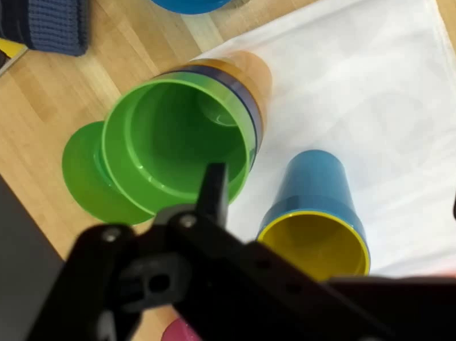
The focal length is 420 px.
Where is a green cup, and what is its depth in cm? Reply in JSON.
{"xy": [177, 128], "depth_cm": 33.0}
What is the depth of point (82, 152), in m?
0.467
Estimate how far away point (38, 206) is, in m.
0.531
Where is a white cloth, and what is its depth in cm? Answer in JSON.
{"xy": [370, 103], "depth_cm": 42.5}
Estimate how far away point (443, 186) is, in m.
0.442
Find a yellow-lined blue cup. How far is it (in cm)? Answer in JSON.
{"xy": [327, 248], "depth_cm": 36.5}
